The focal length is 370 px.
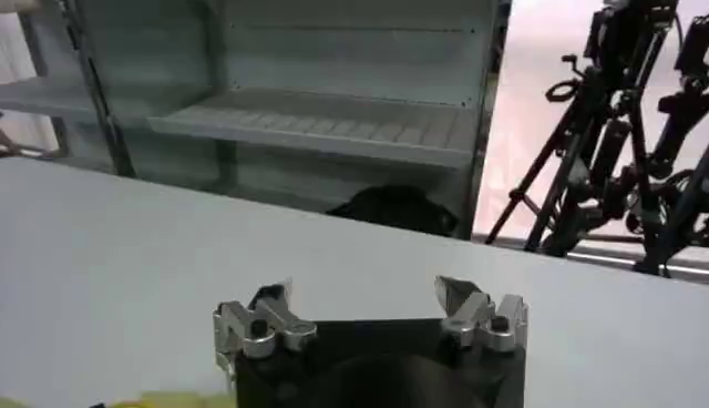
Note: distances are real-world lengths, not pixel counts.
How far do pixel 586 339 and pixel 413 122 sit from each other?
78.7cm

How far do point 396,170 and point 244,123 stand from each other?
0.50m

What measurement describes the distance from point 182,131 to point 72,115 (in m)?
0.43

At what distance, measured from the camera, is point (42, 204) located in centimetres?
46.5

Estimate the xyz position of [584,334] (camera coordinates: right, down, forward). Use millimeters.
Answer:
(173, 94, 280)

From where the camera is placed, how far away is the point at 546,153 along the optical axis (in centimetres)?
100.8

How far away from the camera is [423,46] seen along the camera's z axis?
1055 mm

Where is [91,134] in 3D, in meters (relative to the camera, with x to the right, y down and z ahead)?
(-1.217, -0.347, 1.652)

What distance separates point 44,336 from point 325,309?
0.21m

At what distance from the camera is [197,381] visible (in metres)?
0.24

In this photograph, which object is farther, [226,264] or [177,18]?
[177,18]

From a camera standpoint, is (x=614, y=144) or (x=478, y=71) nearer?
(x=614, y=144)

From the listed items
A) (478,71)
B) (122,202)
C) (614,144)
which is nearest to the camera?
(122,202)

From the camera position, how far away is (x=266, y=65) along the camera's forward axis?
4.085 ft

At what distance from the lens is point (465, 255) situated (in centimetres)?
36.6

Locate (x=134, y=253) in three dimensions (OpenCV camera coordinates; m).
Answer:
(-0.229, 0.043, 0.372)

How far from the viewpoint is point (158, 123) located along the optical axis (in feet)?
3.42

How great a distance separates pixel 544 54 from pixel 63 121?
2.01 meters

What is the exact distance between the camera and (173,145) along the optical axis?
4.870 feet

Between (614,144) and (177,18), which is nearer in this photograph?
(614,144)

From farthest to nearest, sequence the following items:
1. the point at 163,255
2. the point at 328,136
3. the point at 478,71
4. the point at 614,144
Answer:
the point at 478,71, the point at 328,136, the point at 614,144, the point at 163,255

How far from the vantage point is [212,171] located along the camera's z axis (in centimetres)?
148.2

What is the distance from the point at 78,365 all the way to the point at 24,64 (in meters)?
2.58
